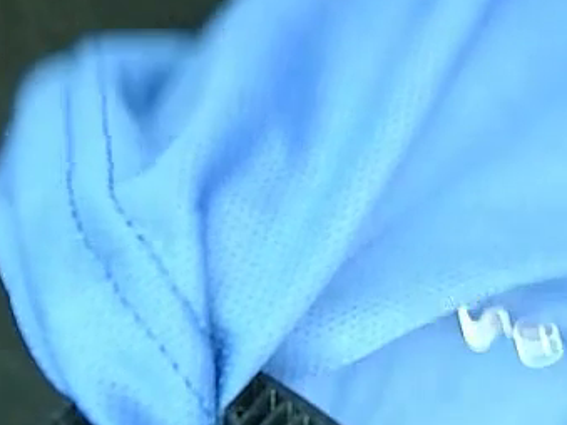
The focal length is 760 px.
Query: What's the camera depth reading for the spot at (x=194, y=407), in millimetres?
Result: 108
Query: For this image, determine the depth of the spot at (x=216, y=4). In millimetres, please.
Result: 171
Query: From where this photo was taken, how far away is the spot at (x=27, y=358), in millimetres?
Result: 199
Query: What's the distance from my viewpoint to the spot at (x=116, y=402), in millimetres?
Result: 105
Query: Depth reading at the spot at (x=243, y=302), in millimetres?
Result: 118
